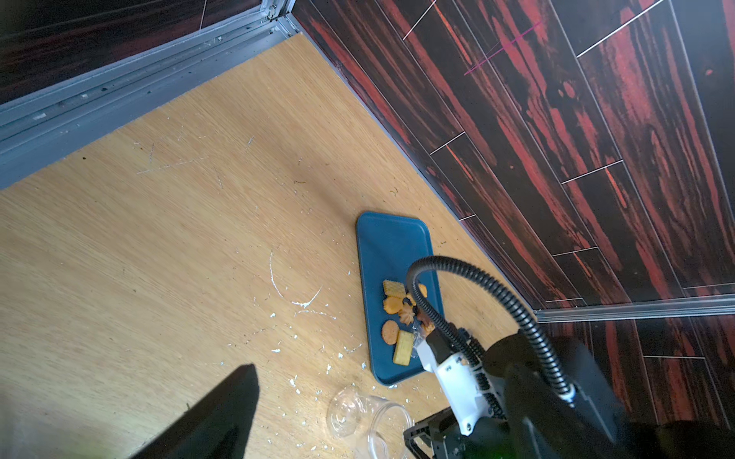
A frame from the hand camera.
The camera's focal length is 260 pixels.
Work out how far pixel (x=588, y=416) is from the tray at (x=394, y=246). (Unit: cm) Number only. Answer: 43.8
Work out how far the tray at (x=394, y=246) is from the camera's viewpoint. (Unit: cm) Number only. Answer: 56.8
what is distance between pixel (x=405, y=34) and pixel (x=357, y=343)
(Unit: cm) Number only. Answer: 56.6
